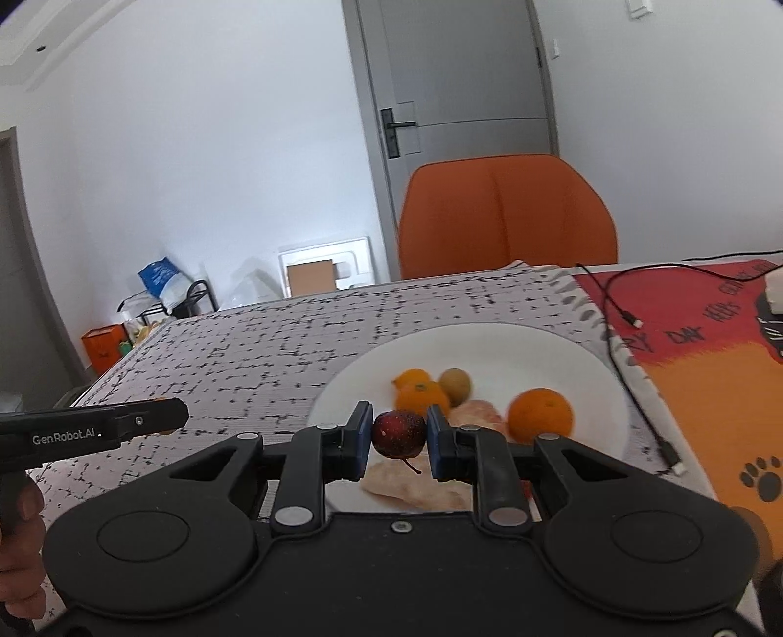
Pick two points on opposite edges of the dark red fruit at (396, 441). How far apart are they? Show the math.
Physical size ≈ 1.7 cm
Edges: (394, 459), (402, 410)
Apparent size = √((402 - 394)² + (459 - 410)²) = 50 px
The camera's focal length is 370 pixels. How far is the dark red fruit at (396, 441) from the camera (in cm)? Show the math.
Depth = focal length · physical size / apparent size = 370 · 1.7 / 50 = 12.6 cm
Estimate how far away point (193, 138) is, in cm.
147.6
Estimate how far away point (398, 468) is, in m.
0.20
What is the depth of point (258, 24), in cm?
121.3
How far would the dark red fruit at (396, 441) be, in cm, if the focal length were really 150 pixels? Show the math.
Depth = focal length · physical size / apparent size = 150 · 1.7 / 50 = 5.1 cm
